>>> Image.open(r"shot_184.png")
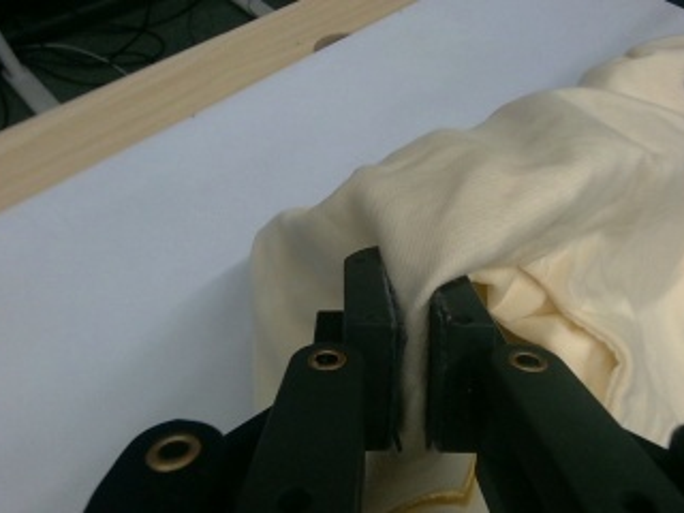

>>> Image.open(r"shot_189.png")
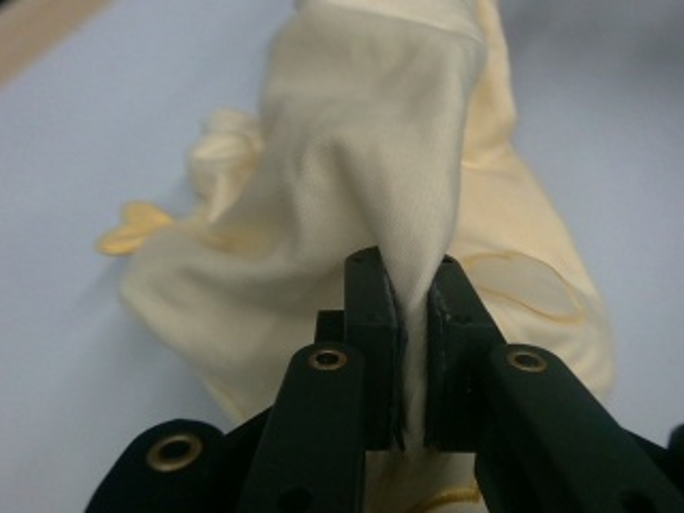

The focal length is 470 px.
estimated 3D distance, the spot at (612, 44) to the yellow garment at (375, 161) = 28.1 cm
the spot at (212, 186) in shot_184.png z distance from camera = 28.0 cm
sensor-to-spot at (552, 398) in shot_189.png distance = 6.1 cm
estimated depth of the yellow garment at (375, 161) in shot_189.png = 10.0 cm
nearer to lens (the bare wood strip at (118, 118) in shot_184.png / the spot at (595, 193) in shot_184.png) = The spot at (595, 193) in shot_184.png
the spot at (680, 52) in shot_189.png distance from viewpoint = 28.6 cm
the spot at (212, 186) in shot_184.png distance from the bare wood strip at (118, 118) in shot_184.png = 12.0 cm
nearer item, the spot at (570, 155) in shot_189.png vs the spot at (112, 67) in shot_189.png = The spot at (570, 155) in shot_189.png
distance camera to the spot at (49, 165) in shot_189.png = 27.6 cm
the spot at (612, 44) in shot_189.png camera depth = 29.2 cm
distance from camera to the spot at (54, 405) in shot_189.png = 21.7 cm
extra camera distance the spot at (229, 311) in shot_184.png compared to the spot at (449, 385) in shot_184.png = 15.7 cm
